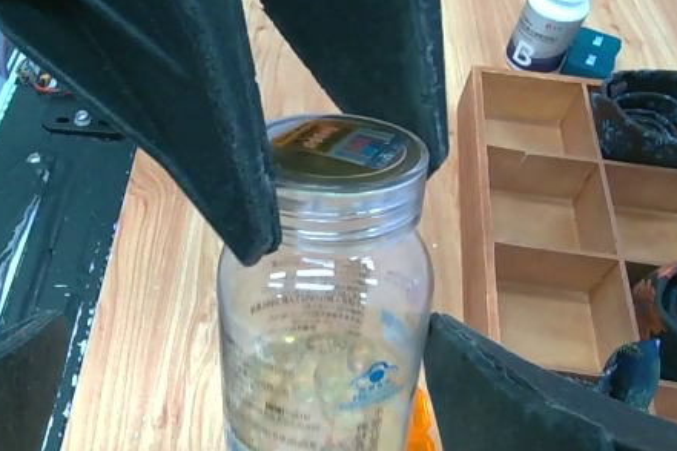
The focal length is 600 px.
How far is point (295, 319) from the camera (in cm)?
11.9
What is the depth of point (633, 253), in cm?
43.7
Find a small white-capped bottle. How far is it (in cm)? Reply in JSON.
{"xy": [558, 5], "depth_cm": 48.6}
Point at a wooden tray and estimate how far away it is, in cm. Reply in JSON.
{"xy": [565, 227], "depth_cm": 44.8}
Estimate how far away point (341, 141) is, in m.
0.12
